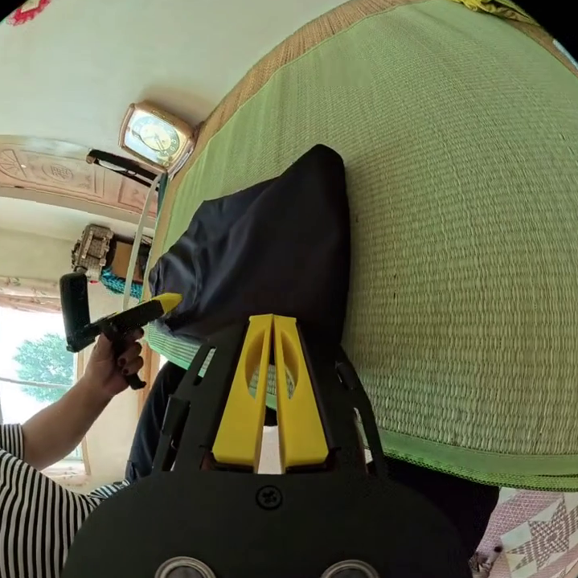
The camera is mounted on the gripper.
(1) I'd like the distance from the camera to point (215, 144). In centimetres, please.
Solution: 62.3 cm
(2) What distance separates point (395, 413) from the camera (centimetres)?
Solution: 13.9 cm
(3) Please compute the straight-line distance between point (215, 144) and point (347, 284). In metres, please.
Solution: 0.684 m
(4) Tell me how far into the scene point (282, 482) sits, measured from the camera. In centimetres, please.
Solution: 4.1 cm
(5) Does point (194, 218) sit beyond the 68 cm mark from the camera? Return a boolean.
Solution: false
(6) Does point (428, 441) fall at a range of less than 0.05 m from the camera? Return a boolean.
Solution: false
